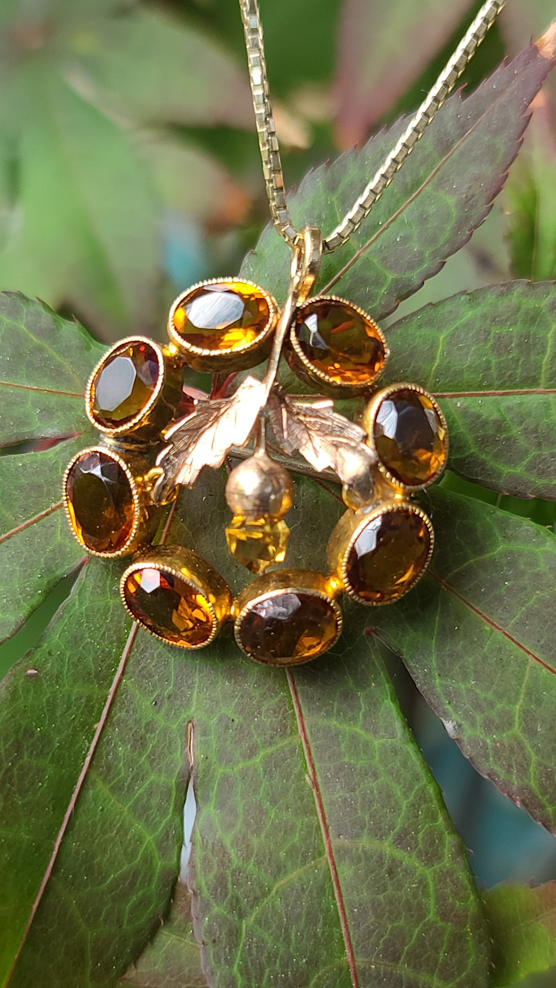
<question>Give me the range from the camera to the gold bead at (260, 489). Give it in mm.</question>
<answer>61 millimetres</answer>
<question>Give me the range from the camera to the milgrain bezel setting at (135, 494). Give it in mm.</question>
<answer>64 millimetres</answer>
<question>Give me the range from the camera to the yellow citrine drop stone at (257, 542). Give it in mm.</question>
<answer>62 millimetres</answer>
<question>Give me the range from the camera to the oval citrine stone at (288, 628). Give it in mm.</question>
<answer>61 millimetres</answer>
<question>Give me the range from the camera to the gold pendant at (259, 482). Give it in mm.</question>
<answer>61 millimetres</answer>
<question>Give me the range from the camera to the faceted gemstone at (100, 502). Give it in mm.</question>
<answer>64 millimetres</answer>
